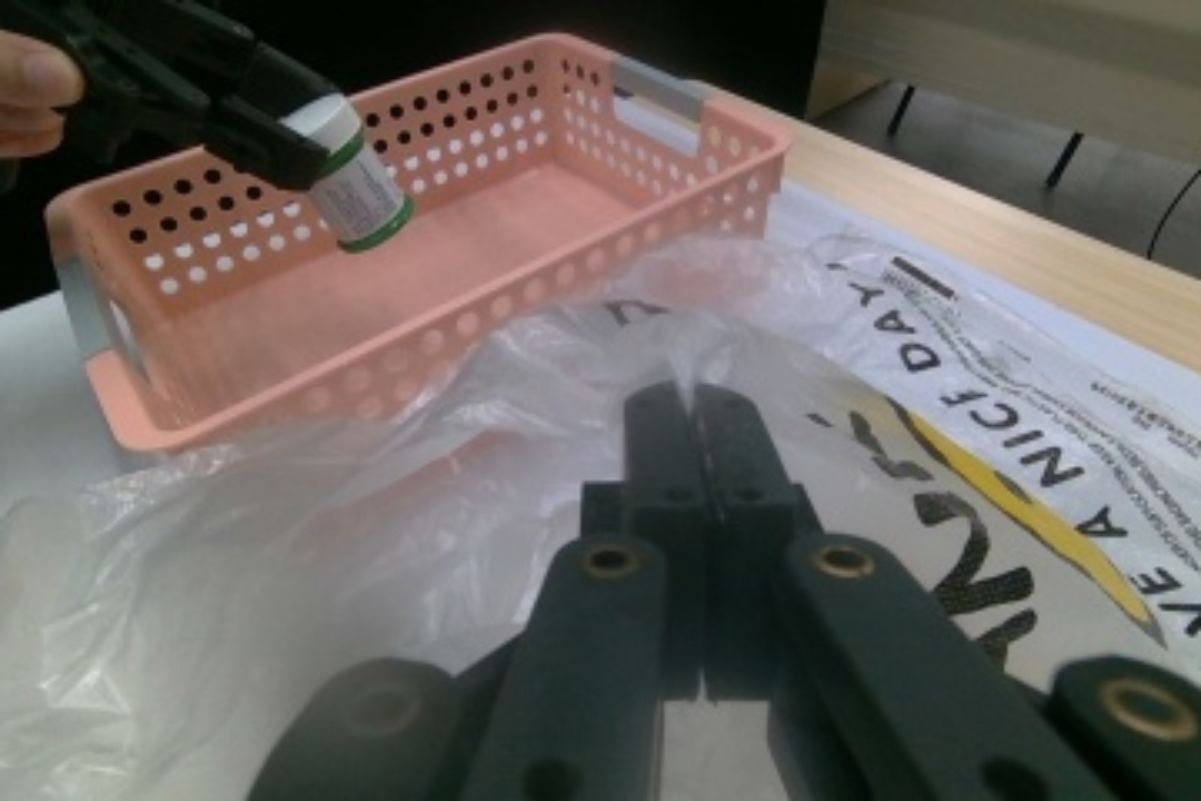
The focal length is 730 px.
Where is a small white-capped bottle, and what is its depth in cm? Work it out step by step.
Pixel: (361, 205)
Edge pixels: (308, 195), (374, 155)
Apparent size = sqrt((374 - 308)^2 + (195 - 155)^2) = 77 px
Real size ≈ 3.1 cm
Depth = focal length * real size / apparent size = 730 * 3.1 / 77 = 29.4 cm
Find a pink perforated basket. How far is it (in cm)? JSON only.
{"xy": [248, 325], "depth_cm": 39.9}
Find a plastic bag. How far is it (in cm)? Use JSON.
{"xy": [318, 545], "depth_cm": 23.3}
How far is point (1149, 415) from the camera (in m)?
0.253
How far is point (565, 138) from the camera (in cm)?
48.1
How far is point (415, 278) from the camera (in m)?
0.418
